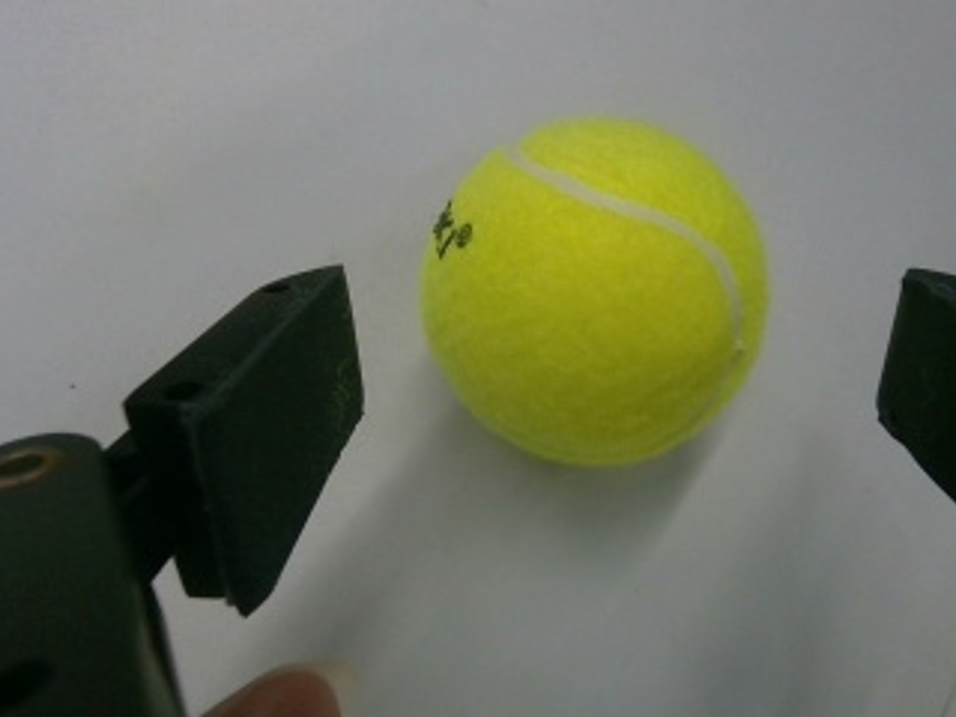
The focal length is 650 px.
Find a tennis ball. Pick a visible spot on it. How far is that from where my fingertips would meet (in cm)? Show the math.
Where the fingertips would meet: at (608, 330), depth ≈ 10.8 cm
Tennis ball: at (596, 294), depth ≈ 9.9 cm
Ahead = object depth − fingertip depth = 9.9 − 10.8 = -0.9 cm
Right of the fingertips ≈ -0.2 cm
Down from the fingertips ≈ -0.5 cm
Total distance = √(ahead² + right² + down²) = √((-0.9)² + (-0.2)² + (-0.5)²) = 1.0 cm
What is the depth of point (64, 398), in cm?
13.4
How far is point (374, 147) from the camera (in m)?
0.173
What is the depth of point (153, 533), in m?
0.067
